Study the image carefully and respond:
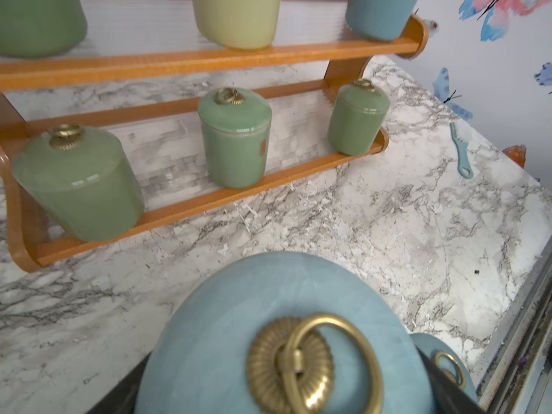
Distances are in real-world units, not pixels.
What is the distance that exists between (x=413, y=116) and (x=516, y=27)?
0.835 feet

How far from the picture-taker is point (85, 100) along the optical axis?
354 millimetres

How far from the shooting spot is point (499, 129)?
551mm

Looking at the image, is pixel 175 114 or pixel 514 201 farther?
pixel 514 201

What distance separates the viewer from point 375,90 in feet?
1.059

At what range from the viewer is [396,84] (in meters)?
0.568

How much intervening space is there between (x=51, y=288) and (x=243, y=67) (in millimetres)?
272

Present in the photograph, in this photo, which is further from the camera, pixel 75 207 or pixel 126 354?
pixel 126 354

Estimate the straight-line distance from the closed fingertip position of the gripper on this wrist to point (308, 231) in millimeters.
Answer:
228

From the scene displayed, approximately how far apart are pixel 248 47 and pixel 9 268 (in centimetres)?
30.6

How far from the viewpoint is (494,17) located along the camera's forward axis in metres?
0.498

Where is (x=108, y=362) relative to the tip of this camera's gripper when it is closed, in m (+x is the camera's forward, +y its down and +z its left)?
(0.116, 0.080, 0.153)

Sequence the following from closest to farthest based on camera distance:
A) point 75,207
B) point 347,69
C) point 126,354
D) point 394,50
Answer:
point 75,207 → point 126,354 → point 394,50 → point 347,69

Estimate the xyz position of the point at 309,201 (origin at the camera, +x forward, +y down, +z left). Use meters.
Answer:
(0.343, -0.007, -0.050)

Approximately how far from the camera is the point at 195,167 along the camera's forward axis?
0.328 metres

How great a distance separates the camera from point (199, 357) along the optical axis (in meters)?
0.055

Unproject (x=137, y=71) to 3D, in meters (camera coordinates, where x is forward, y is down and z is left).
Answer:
(0.175, -0.093, 0.102)

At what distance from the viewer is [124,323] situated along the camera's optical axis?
0.227 metres

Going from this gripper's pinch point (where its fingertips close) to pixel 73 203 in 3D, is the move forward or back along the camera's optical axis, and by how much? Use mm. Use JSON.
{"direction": "forward", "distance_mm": 95}

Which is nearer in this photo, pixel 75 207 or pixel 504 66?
pixel 75 207

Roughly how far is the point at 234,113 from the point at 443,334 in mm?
348

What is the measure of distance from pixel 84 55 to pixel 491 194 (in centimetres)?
61.2

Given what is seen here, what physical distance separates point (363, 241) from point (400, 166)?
181 millimetres

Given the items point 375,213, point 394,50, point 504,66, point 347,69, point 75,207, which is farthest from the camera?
point 504,66

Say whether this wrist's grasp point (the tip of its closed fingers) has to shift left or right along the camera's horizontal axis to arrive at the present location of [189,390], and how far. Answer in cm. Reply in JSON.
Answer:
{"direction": "left", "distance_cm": 2.2}

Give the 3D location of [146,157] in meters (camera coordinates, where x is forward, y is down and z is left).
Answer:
(0.321, -0.063, 0.176)

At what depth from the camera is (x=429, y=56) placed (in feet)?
2.030
